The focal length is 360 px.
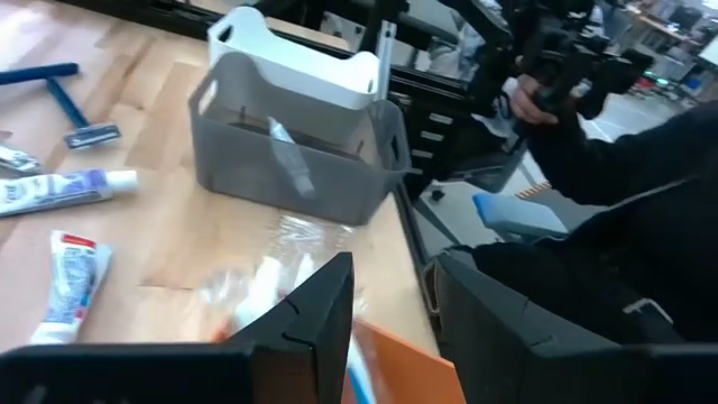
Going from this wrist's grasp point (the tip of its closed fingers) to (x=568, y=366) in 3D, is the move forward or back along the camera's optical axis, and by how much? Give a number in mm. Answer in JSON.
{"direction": "back", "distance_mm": 61}

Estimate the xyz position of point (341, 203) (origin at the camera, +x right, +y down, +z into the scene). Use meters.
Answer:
(-0.020, -0.002, 0.348)

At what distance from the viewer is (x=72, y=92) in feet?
1.20

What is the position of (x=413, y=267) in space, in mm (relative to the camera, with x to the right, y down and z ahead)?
(51, 62, 360)

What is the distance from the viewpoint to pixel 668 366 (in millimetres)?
35

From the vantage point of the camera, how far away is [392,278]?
340mm

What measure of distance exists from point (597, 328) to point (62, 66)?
667 mm

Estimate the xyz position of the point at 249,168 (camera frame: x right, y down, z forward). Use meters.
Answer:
(-0.098, -0.032, 0.317)

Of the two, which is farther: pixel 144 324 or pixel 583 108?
pixel 583 108

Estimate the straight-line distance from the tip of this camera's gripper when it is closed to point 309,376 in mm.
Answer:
57

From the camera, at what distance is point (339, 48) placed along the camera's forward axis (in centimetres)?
64.0

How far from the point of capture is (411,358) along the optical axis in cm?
21.2

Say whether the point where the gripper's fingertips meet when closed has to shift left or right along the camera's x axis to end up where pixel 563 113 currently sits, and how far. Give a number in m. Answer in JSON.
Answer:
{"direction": "right", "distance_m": 0.297}

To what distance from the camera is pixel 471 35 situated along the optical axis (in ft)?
2.48

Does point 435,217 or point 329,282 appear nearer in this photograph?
point 329,282

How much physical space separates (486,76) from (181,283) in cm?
61.1

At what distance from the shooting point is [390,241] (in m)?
0.38

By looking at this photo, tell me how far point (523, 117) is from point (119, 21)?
610mm

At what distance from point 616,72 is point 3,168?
2.212ft

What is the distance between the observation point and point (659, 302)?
1.520 ft

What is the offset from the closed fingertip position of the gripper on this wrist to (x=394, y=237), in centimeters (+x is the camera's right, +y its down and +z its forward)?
(2.4, 1.4, 27.2)

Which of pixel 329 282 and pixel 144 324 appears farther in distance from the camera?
pixel 144 324

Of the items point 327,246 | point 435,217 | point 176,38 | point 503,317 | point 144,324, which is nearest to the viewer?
point 503,317

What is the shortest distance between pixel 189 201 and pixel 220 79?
13.2cm

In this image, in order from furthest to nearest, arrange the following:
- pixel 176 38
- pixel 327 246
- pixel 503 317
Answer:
pixel 176 38
pixel 327 246
pixel 503 317

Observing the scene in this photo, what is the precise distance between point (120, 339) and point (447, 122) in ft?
1.98

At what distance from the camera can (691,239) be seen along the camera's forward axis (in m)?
0.43
